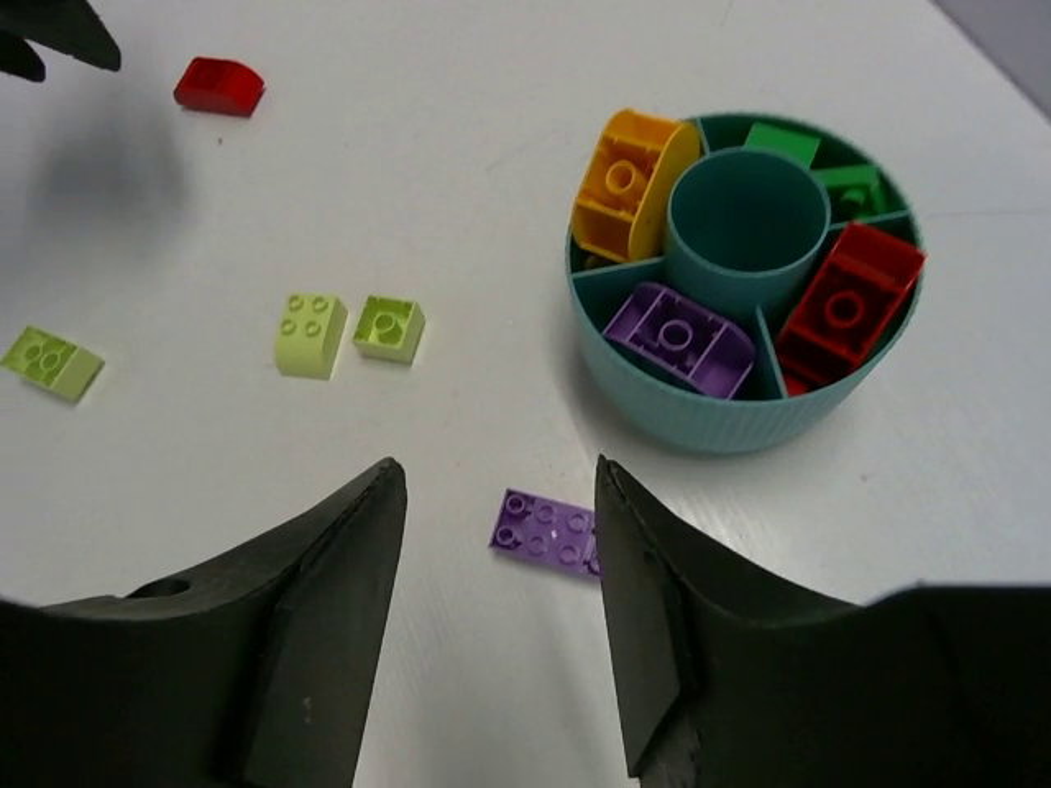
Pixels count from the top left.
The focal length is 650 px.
Would the part of the round teal bowl @ (702, 266) survive a crop that discards the right half of the image?
Answer:
No
Would the central cup @ (749, 214) be cut away before the middle if you cropped the photo bit by bit from its left side?
Answer:
No
Would cropping away the right half of this picture keep the central cup @ (749, 214) in view?
Answer:
No
